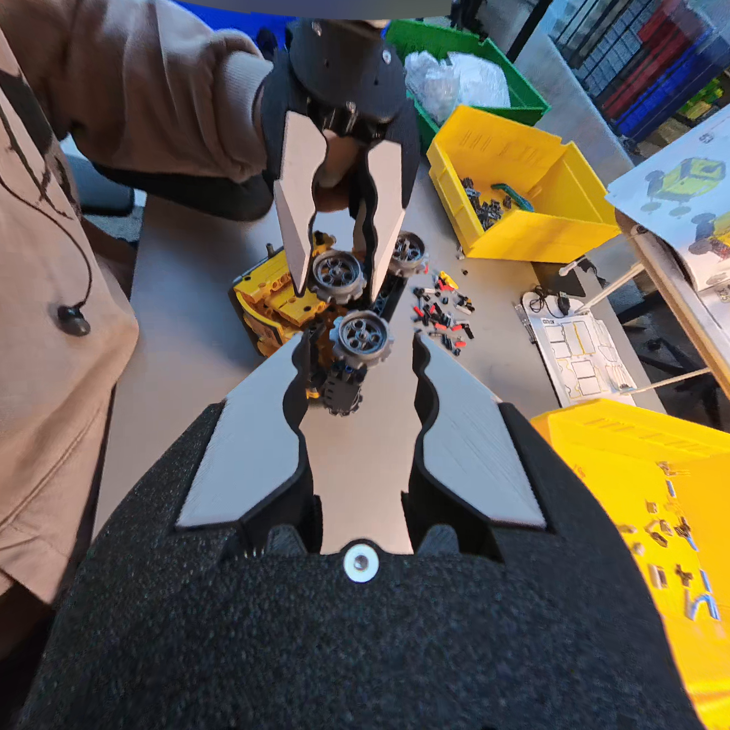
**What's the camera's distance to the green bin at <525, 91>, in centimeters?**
62.5 centimeters.

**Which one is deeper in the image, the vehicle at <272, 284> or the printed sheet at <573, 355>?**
The printed sheet.

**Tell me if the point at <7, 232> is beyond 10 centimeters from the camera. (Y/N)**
Y.

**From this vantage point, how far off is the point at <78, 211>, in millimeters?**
266 millimeters.

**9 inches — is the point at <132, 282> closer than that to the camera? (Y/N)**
N.

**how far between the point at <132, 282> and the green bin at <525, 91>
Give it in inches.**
31.6 inches.

